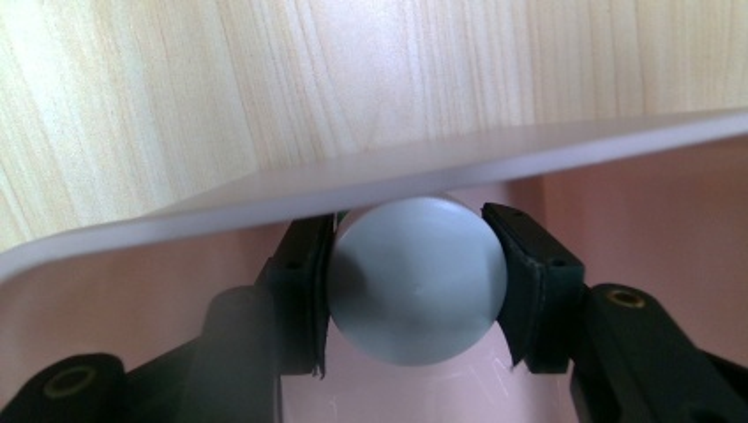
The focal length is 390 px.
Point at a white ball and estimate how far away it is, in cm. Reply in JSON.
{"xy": [417, 270], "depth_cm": 8.0}
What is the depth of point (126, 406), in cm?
5.7
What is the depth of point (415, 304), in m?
0.082
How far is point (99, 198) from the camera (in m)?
0.167
